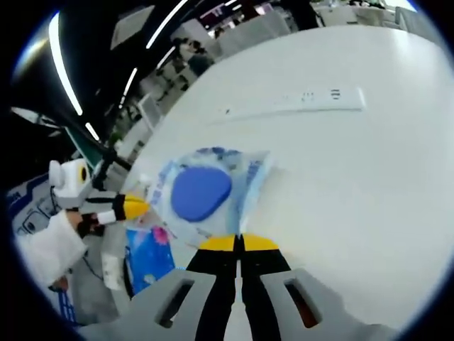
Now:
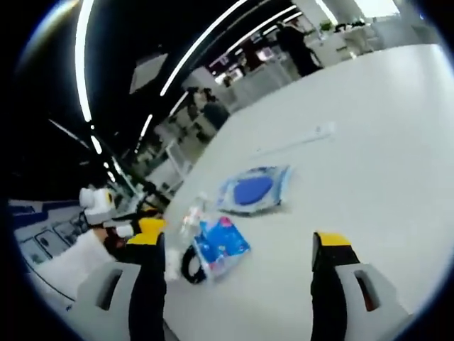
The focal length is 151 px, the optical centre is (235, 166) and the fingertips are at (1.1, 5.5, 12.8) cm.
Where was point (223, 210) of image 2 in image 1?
[157, 215]
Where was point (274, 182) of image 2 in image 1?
[233, 187]
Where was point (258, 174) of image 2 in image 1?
[209, 160]
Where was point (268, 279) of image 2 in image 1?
out of view
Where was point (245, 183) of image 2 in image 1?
[189, 174]
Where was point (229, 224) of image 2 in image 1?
[163, 240]
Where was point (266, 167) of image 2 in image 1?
[224, 149]
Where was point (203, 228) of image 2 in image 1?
[132, 241]
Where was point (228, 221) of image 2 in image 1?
[163, 234]
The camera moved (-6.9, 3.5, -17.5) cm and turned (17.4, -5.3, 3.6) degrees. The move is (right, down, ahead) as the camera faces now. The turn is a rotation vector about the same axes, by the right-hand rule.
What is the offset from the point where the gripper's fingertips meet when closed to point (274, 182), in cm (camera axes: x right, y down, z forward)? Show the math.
Same point in image 1: (233, 187)
Lens distortion: small
Corrected for the turn = (233, 187) rotated by (-17.4, 5.3, -3.6) degrees = (251, 237)
Shift in y = 237 − 182 = 55 px
Pixels from centre = 237 − 166 = 71 px
Depth = (focal length × move down − pixels from centre × move ahead) / shift = (151 × 3.5 − 71 × (-17.5)) / 55 = (528.5 − (-1242.5)) / 55 = 1771 / 55 = 32.2 cm
Right of the camera ≈ 8.6 cm
Down from the camera ≈ 3.5 cm
From the fingertips = (right, down, depth) − fingertips = (8.6, 3.5, 32.2) − (1.1, 5.5, 12.8) = (7.5, -2.0, 19.4) cm
Is that point where the fingertips would close? no
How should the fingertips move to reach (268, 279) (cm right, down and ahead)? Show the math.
Same point in image 1: out of view, so can't triangulate
Estimated depth ≈ 17.9 cm
Right of the camera ≈ 5.1 cm
Down from the camera ≈ 17.3 cm
From the fingertips = (right, down, depth) − fingertips = (5.1, 17.3, 17.9) − (1.1, 5.5, 12.8) = (4.0, 11.8, 5.1) cm
Is that point where the fingertips would close? no
